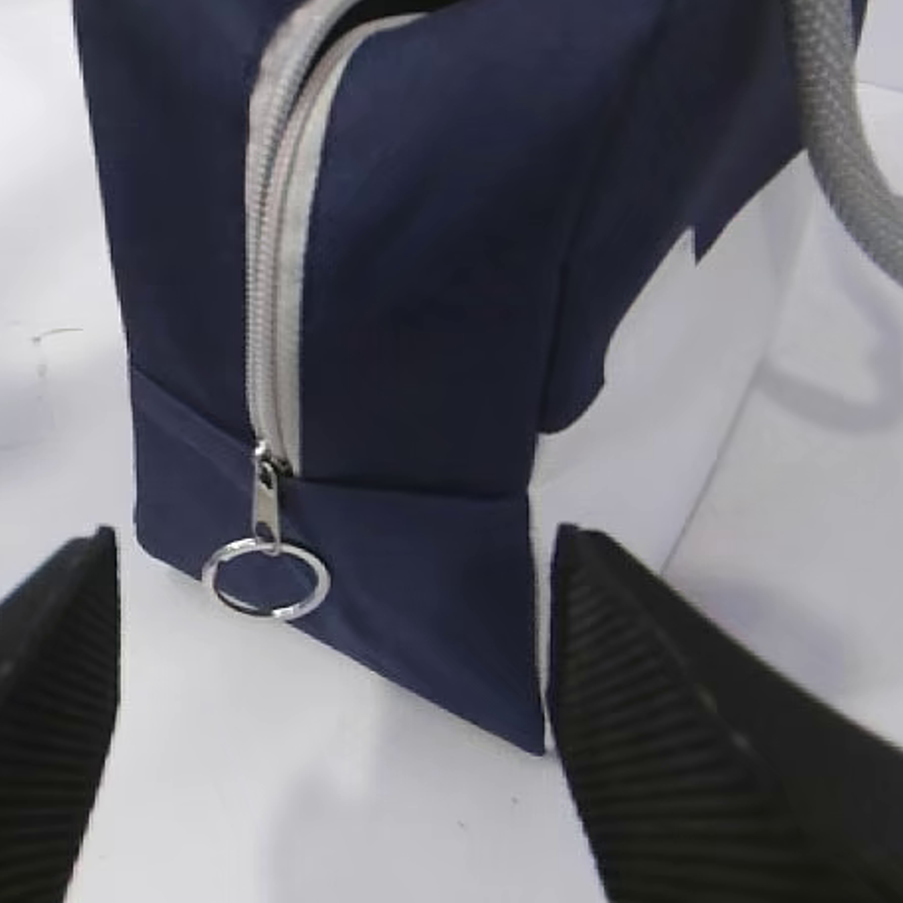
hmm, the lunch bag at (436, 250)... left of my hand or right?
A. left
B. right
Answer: B. right
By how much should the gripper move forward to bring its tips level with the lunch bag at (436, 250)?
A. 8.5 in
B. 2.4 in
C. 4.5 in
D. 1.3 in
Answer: B. 2.4 in
